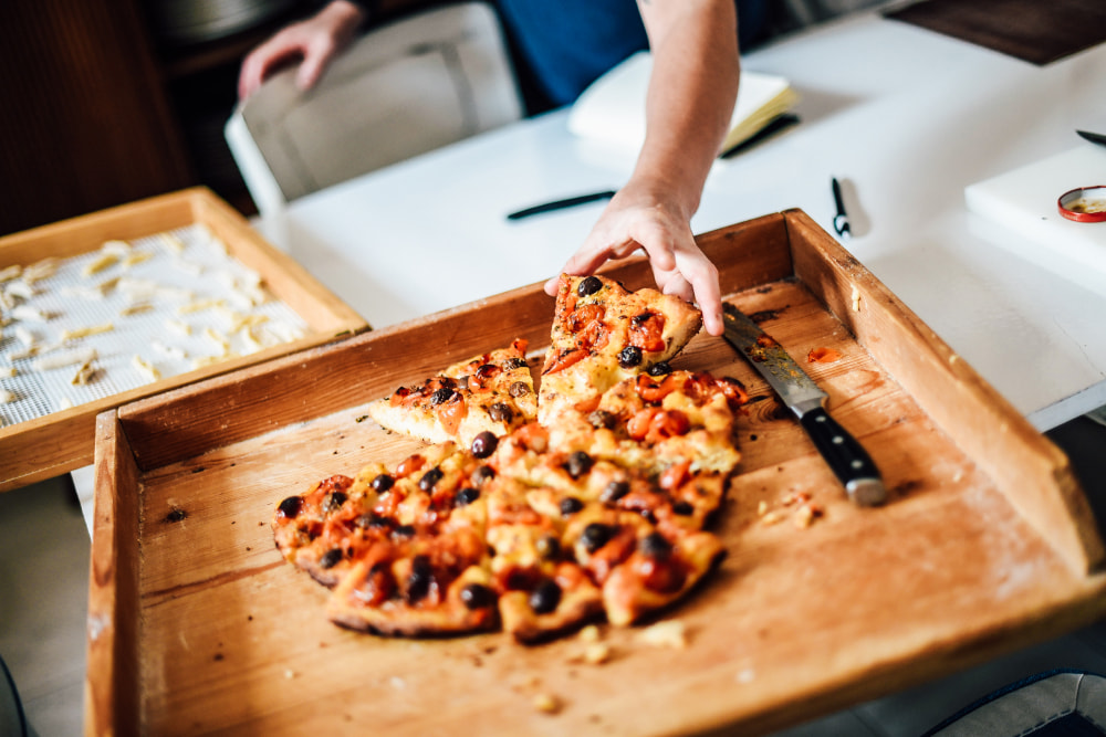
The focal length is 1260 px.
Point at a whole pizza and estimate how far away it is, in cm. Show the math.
Pixel: (532, 484)
Endpoints: (323, 583), (738, 385)
Size in the image = √((738 - 323)² + (583 - 385)²) = 460 px
Physical size ≈ 37.5 cm
Distance = focal length × physical size / size in the image = 1260 × 37.5 / 460 = 102.7 cm
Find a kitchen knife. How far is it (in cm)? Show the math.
Pixel: (807, 408)
Endpoints: (726, 306), (880, 503)
Size in the image = √((880 - 726)² + (503 - 306)²) = 250 px
Physical size ≈ 21.2 cm
Distance = focal length × physical size / size in the image = 1260 × 21.2 / 250 = 106.8 cm
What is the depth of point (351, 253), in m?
1.581
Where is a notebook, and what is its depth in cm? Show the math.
Pixel: (628, 104)
Endpoints: (569, 113), (796, 99)
Size in the image = √((796 - 569)² + (113 - 99)²) = 227 px
Physical size ≈ 30.6 cm
Distance = focal length × physical size / size in the image = 1260 × 30.6 / 227 = 169.9 cm
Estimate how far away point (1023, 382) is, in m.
1.090
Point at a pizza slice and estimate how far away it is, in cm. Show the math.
Pixel: (367, 509)
Endpoints: (279, 549), (476, 461)
Size in the image = √((476 - 279)² + (549 - 461)²) = 216 px
Physical size ≈ 17.9 cm
Distance = focal length × physical size / size in the image = 1260 × 17.9 / 216 = 104.4 cm
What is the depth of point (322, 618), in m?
0.986
